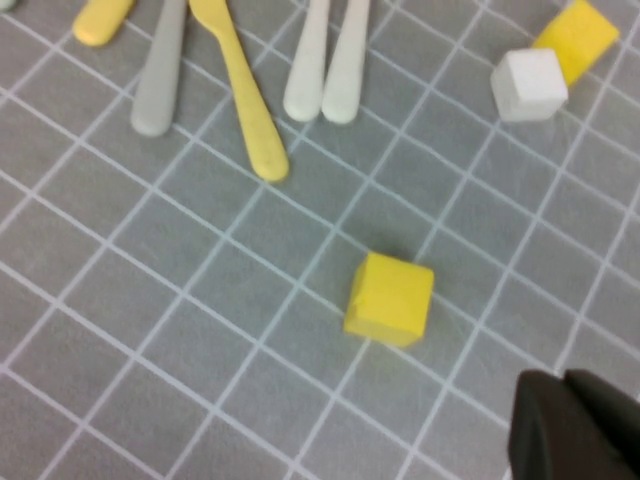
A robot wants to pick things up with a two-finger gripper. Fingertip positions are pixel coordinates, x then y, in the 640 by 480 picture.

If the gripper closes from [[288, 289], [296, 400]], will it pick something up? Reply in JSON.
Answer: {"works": false, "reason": "misses"}

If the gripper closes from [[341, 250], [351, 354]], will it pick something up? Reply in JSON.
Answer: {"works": true}

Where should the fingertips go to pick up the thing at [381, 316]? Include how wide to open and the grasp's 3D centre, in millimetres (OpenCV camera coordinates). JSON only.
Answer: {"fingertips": [[330, 290], [431, 320]], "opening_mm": 58, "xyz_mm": [35, 29, 334]}

